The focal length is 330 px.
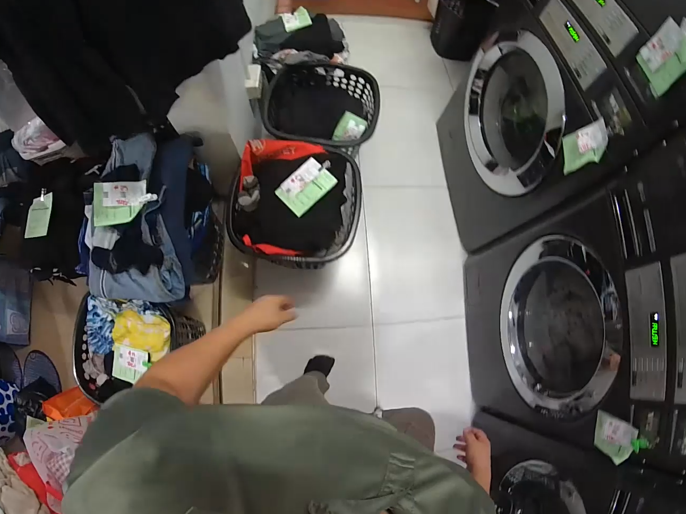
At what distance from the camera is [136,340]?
0.775 metres

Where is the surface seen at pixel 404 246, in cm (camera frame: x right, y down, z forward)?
(26.1, -4.3, 138.0)

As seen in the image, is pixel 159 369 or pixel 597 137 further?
pixel 597 137

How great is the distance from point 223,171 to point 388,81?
1.059 metres

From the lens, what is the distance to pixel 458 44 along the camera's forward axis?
1.553 meters

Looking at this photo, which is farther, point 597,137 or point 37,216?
point 37,216

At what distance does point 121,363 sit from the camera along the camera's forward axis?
0.763m

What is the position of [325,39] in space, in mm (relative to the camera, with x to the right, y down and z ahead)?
(-54, -812, 1026)

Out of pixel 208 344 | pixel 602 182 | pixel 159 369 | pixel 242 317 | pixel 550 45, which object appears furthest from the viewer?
pixel 550 45

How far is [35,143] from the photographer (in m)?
0.644

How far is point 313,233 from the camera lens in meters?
0.868

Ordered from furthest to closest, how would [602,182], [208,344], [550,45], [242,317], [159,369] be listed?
[550,45] → [602,182] → [242,317] → [208,344] → [159,369]

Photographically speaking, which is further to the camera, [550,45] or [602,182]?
[550,45]

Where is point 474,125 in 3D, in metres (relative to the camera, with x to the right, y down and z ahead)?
(0.519, -0.510, 1.133)

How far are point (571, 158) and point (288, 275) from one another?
3.456 feet

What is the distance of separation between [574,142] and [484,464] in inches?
28.08

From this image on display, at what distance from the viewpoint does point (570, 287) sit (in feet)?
2.934

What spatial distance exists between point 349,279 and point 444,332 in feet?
1.560

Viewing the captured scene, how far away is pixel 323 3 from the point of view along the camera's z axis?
1610 mm

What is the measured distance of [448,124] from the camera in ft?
4.419

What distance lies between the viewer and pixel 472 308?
123.3 centimetres

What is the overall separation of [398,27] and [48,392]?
2861 millimetres

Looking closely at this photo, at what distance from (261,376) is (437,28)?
207.0 cm
